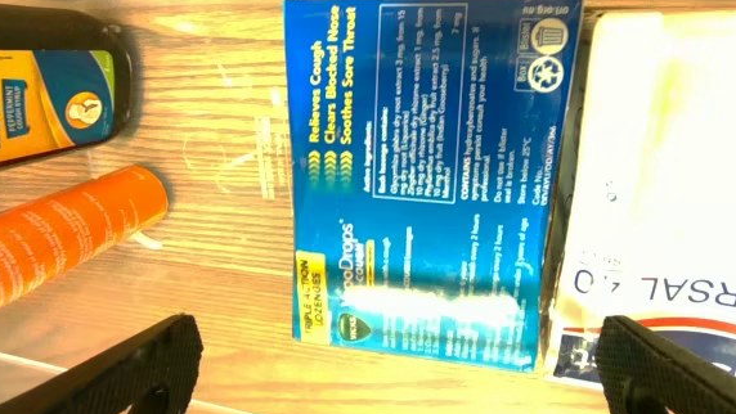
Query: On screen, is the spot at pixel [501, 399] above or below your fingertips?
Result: Below.
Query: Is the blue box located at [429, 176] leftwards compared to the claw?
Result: No.
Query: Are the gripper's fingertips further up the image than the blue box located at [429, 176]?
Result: No.
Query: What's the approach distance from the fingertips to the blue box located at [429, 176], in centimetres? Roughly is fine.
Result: Approx. 4 centimetres.
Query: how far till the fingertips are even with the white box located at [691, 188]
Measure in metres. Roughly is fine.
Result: Approx. 0.02 metres.
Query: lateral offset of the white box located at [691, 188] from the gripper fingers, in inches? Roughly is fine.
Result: 3 inches to the right.
